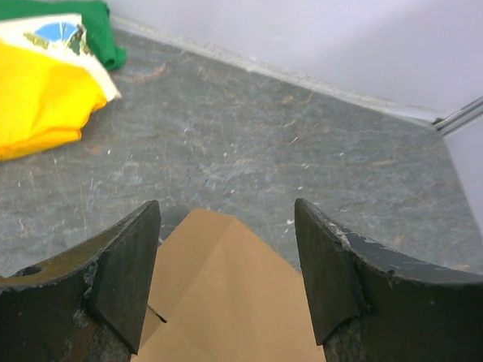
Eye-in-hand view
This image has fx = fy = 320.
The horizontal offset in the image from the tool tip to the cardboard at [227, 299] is 0.2 cm right.
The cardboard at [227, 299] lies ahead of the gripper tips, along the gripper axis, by 2.6 cm.
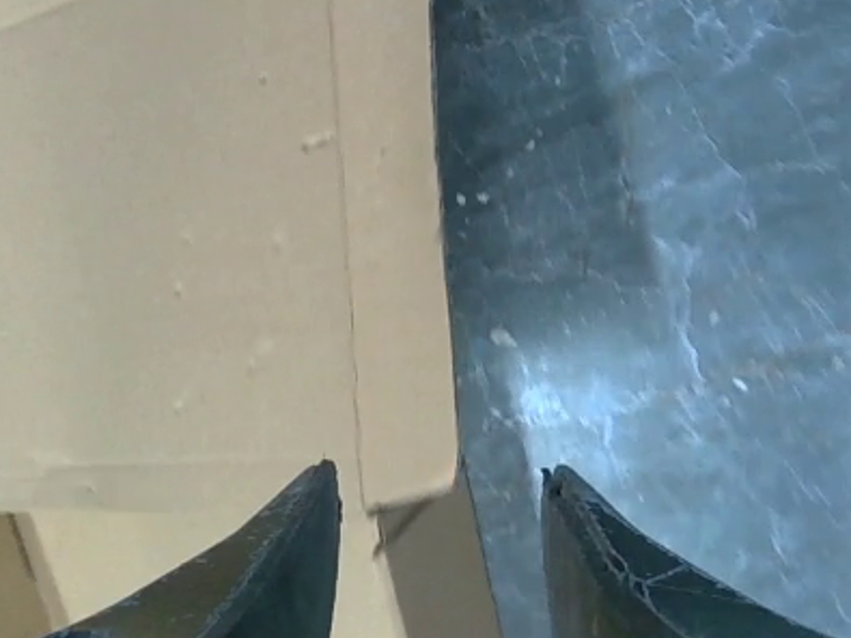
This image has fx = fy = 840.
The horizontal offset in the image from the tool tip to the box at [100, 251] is 11.9 cm left.
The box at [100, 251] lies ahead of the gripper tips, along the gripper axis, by 14.1 cm.
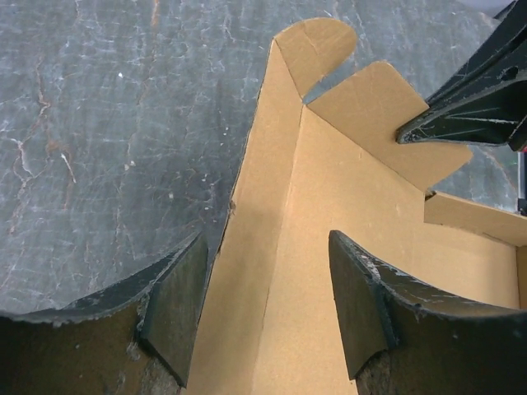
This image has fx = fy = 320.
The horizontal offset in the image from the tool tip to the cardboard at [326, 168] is 4.5 cm right.
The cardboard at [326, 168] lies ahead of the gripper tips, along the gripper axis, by 8.3 cm.
